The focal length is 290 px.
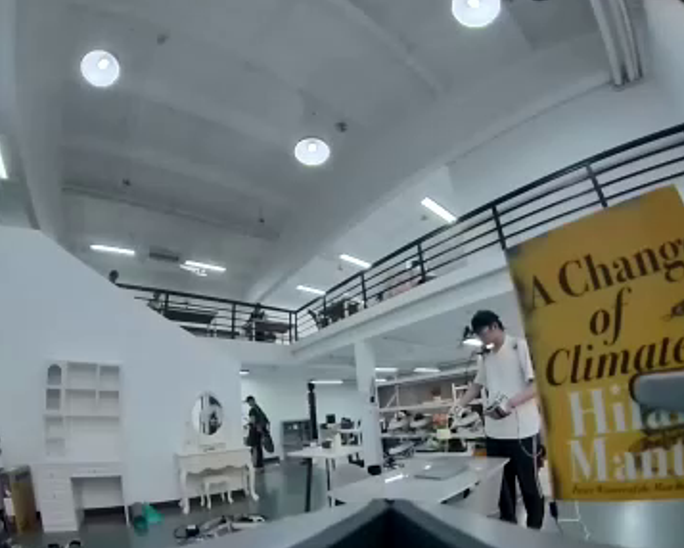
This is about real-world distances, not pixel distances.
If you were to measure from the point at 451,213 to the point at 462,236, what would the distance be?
8.660 ft

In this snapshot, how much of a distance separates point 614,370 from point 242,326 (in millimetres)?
6764

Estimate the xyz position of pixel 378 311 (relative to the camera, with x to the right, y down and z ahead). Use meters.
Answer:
(0.559, 0.571, 4.466)

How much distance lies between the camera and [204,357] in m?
4.049

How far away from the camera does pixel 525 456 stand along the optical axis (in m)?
1.401

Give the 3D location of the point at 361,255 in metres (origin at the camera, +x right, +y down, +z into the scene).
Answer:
(0.541, -0.533, 8.502)

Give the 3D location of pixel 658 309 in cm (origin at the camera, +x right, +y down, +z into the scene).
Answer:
(21.7, 0.8, 13.2)

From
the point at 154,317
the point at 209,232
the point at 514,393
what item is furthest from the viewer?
the point at 209,232

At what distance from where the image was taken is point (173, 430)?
3.266 m

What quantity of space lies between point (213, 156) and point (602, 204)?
626.7 centimetres

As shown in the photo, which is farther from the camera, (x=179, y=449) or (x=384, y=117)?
(x=384, y=117)

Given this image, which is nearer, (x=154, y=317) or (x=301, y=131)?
(x=154, y=317)

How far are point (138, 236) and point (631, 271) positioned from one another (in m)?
8.847

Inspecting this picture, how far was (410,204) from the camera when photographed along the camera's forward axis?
6660mm

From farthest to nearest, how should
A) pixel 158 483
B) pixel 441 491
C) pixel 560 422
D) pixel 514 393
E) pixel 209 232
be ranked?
pixel 209 232 > pixel 158 483 > pixel 514 393 > pixel 441 491 > pixel 560 422

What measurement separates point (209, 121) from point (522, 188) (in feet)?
16.528

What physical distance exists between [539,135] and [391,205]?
11.812ft

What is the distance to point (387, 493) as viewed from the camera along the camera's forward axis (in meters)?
1.164

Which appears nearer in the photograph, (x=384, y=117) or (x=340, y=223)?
(x=384, y=117)

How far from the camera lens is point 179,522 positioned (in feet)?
7.416

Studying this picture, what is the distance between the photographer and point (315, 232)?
22.139 ft

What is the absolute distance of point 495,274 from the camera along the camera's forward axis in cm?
318.7

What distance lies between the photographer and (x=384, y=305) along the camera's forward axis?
4.382 m
